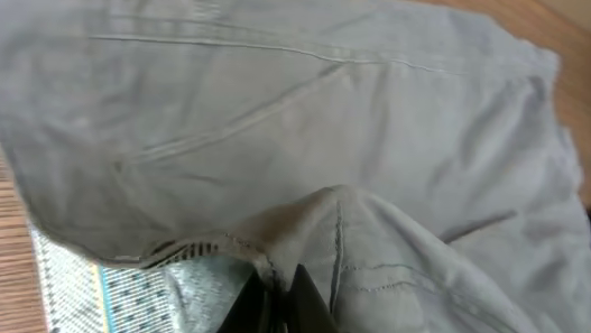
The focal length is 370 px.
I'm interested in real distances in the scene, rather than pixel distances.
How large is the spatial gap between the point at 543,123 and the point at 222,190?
13.40 inches

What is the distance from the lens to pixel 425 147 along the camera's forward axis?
264mm

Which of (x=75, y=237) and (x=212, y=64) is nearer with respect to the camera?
(x=75, y=237)

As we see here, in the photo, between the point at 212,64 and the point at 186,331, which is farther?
the point at 212,64

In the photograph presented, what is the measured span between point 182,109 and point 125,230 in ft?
0.196

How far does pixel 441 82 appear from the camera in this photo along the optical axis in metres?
0.281

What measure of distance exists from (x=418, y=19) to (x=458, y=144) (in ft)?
0.335

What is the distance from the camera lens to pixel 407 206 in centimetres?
25.4

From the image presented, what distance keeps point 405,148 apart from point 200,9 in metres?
0.158

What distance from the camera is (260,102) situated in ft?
0.629

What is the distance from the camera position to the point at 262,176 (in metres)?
0.190

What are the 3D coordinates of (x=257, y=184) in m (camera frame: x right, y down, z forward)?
(-0.020, 0.009, 0.188)

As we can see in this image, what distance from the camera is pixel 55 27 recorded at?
0.144 meters

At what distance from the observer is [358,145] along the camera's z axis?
229mm

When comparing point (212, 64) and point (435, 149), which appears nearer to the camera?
point (212, 64)

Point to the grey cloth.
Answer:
(294,119)

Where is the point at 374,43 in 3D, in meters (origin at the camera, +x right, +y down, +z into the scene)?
(0.053, -0.084, 0.246)

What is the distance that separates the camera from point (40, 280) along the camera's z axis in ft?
0.450
